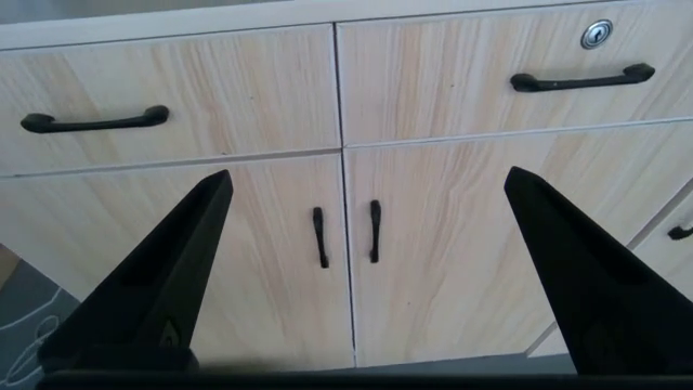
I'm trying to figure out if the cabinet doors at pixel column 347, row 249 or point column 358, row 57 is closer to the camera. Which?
Point column 358, row 57.
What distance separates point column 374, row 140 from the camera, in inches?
Roughly 16.5 inches from the viewpoint.
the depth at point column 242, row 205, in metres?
Maybe 0.470 metres.
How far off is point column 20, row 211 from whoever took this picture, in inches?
Around 17.1 inches.
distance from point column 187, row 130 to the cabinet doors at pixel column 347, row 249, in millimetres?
Best guess: 316 millimetres.
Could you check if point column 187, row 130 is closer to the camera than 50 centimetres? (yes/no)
yes
